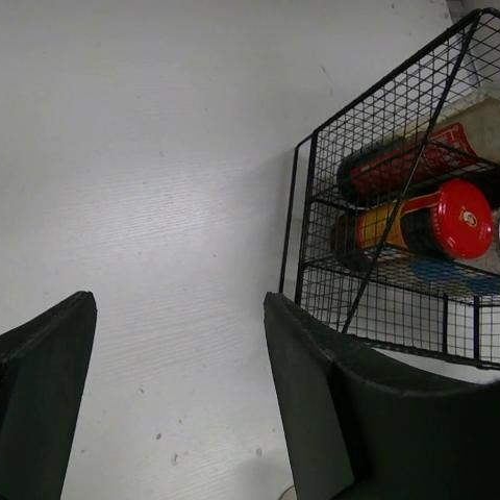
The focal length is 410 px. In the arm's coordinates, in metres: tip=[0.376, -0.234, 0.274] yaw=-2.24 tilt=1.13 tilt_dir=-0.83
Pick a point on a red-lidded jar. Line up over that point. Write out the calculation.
Red-lidded jar: pixel (446, 223)
Going straight down, the gripper lands at: (104, 326)
Error right in the picture ≈ 0.239 m
Error up in the picture ≈ 0.074 m
Picture right, in the arm's axes = (cos(yaw), sin(yaw)) = (cos(-2.24), sin(-2.24)) = (-0.620, -0.784)
Picture up, in the arm's axes = (-sin(yaw), cos(yaw)) = (0.784, -0.620)
Move = error right * picture right + error up * picture up = 0.239 * (-0.620, -0.784) + 0.074 * (0.784, -0.620) = (-0.090, -0.233) m
New position = tip + move = (0.376, -0.234) + (-0.090, -0.233) = (0.286, -0.467) m
Distance to move = sqrt((-0.090)^2 + (-0.233)^2) = 0.250 m
Lined up to begin with (within 0.02 m)? 0.250 >= 0.02, so no
